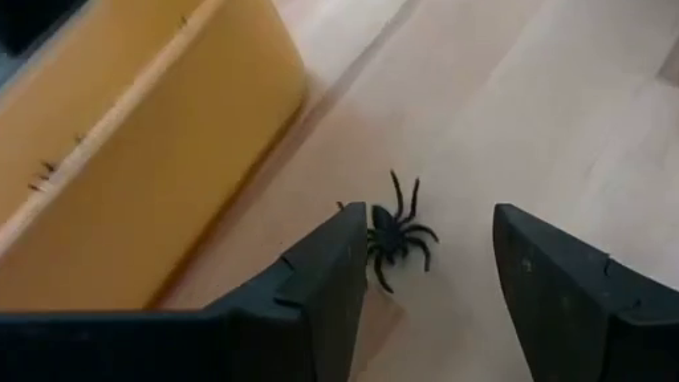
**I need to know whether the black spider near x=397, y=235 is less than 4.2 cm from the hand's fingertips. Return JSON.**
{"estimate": true}

